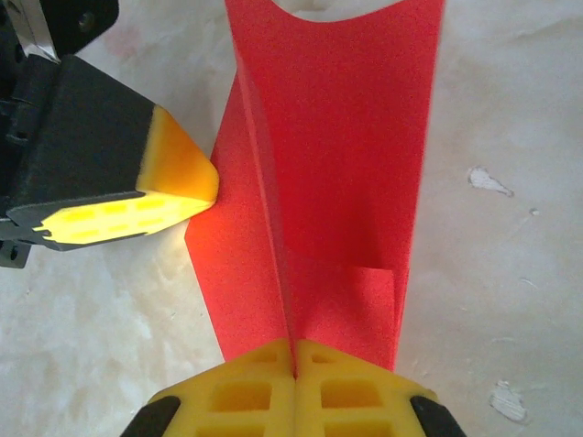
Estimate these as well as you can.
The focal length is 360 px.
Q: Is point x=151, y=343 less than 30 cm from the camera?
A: yes
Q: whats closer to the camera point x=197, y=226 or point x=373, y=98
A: point x=373, y=98
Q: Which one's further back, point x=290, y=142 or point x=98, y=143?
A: point x=290, y=142
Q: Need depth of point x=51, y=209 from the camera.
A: 11.0 cm
